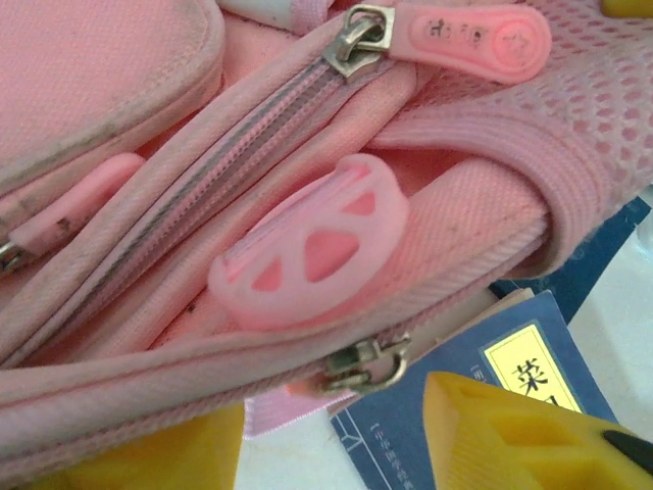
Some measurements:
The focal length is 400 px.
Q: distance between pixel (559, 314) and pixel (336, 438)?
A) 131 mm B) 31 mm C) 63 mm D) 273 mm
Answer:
A
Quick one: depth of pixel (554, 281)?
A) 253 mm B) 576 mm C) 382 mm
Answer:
A
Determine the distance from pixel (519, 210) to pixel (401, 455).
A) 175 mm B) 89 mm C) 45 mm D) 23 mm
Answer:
A
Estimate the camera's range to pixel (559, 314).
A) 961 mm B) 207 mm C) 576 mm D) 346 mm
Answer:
B
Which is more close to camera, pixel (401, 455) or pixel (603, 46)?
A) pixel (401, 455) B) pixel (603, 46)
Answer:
B
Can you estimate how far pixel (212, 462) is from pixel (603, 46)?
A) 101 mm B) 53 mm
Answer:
A
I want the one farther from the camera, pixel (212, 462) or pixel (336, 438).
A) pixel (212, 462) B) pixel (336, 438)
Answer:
B
